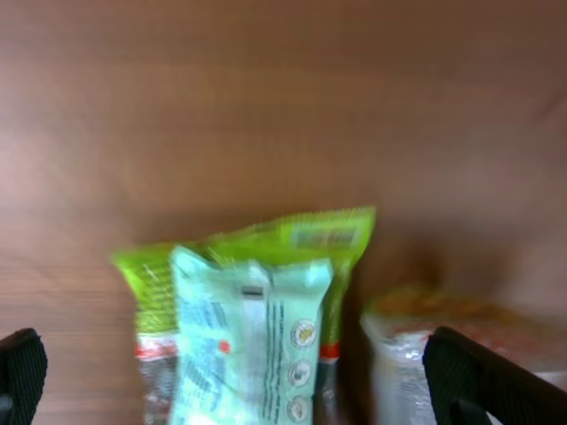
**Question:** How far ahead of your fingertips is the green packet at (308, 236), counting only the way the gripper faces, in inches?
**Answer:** ~4.7 in

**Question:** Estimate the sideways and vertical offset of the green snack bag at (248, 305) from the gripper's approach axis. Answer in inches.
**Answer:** right: 0.3 in, down: 2.4 in

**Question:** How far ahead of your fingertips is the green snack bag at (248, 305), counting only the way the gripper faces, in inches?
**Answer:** ~3.5 in

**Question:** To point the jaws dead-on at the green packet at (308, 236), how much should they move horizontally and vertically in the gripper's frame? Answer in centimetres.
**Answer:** right: 4.1 cm, down: 3.6 cm

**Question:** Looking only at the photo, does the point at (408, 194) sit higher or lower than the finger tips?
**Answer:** higher

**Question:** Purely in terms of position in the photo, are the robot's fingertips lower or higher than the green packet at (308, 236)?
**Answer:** lower

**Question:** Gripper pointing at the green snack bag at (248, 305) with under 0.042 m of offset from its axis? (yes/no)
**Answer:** no

